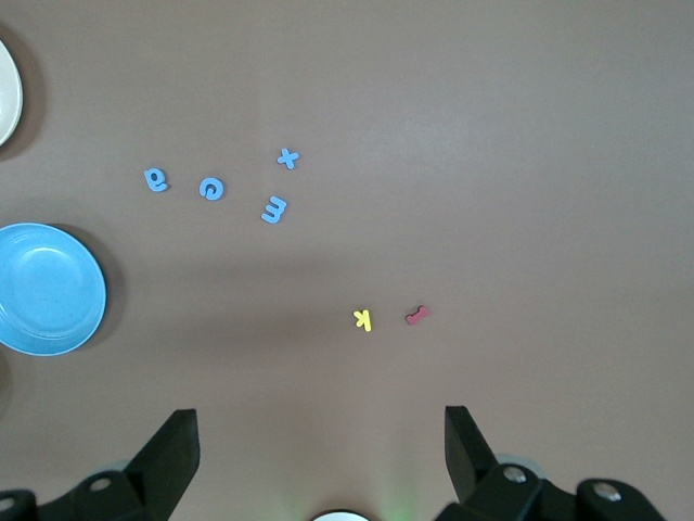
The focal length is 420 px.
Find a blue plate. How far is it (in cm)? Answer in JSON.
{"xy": [51, 279], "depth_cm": 61.6}
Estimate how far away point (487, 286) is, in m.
0.630
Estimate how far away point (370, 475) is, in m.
0.686
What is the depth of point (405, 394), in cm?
66.1
